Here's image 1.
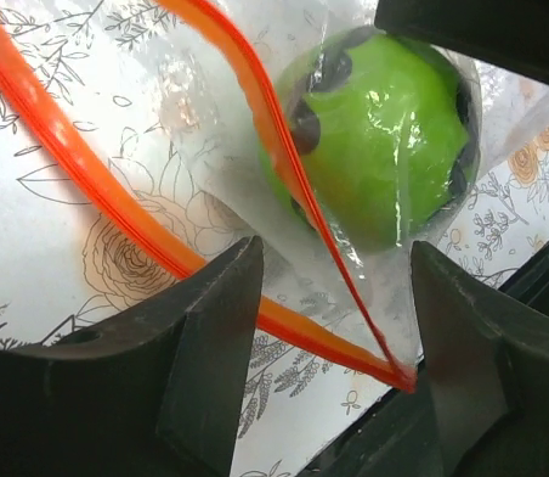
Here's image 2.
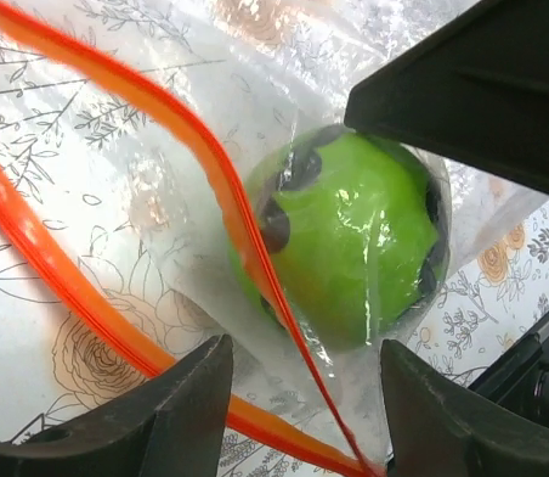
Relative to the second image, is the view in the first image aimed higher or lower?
lower
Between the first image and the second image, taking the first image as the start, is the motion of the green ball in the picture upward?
no
